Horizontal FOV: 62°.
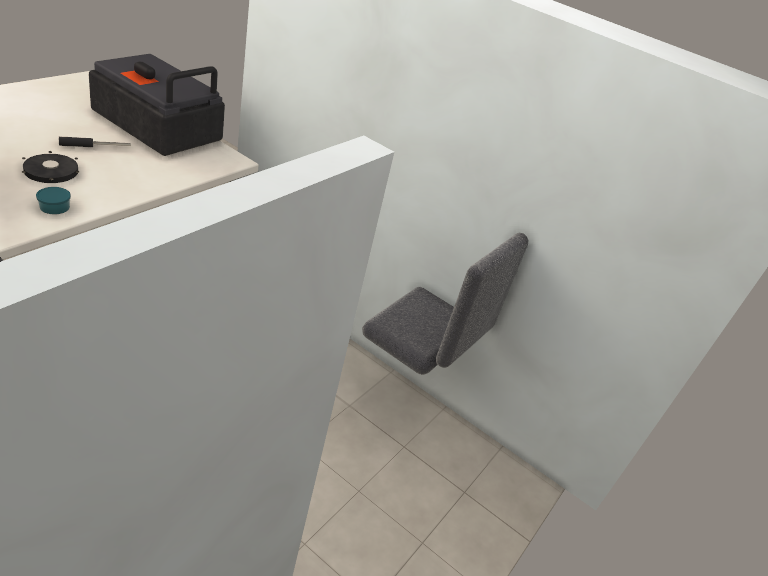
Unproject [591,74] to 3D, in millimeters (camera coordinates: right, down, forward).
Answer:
(629, -647, 1946)

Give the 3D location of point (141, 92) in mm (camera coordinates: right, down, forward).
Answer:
(-963, -776, 2548)

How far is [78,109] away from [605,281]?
2.279 m

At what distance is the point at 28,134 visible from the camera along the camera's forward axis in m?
2.524

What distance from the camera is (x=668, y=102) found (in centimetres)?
184.8

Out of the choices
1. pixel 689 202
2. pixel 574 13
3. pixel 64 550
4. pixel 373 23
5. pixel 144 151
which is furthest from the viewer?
pixel 144 151

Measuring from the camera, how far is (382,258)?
276.0 centimetres

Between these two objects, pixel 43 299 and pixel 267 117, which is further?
pixel 267 117

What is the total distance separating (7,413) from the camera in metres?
0.618

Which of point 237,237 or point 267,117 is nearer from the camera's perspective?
point 237,237

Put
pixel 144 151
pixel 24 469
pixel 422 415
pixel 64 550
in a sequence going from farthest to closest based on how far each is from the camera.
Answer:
pixel 422 415
pixel 144 151
pixel 64 550
pixel 24 469

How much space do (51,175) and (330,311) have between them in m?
1.708

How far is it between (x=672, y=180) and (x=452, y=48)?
844 millimetres

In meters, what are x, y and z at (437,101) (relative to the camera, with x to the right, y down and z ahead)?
(0.192, -0.669, 2.301)

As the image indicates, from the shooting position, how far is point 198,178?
253.2 centimetres

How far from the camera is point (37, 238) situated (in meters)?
2.047

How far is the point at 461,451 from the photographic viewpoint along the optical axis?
2686 mm

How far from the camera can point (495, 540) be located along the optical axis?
2385 mm

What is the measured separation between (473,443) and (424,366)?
59.6 centimetres

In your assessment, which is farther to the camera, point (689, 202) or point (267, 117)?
point (267, 117)

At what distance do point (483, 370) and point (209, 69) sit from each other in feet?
5.422

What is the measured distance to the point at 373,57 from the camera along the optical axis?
2392mm

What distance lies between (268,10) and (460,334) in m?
1.534
